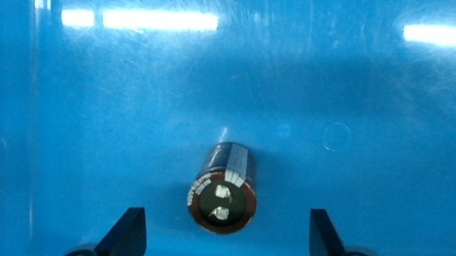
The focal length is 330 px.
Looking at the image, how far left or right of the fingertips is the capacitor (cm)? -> left 0.1 centimeters
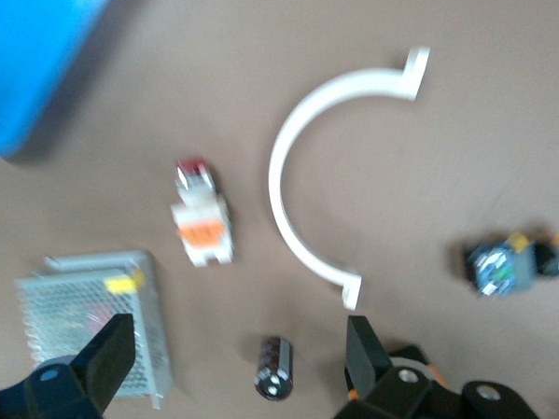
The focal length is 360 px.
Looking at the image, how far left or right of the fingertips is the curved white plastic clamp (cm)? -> right 10.4 centimeters
